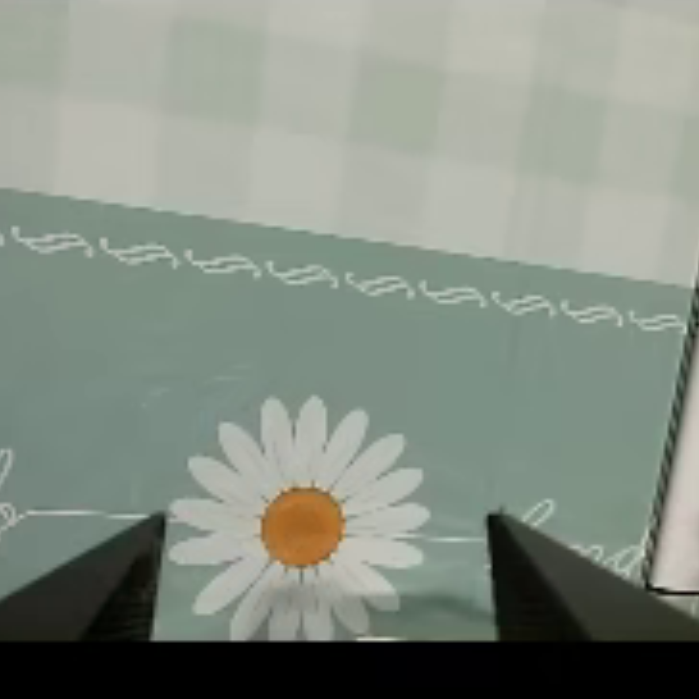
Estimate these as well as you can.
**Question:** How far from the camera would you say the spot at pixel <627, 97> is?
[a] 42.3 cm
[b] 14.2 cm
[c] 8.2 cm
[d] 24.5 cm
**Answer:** [a]

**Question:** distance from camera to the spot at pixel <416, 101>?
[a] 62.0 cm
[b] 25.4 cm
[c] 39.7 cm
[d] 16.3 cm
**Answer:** [c]

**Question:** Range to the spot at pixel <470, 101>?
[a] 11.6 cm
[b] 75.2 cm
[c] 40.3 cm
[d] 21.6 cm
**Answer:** [c]

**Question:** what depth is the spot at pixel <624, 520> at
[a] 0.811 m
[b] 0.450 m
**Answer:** [b]

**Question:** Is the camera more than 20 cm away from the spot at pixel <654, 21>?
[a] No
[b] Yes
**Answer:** [b]

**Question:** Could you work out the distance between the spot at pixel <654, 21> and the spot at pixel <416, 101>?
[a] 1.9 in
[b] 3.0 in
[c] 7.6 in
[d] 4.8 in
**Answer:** [d]

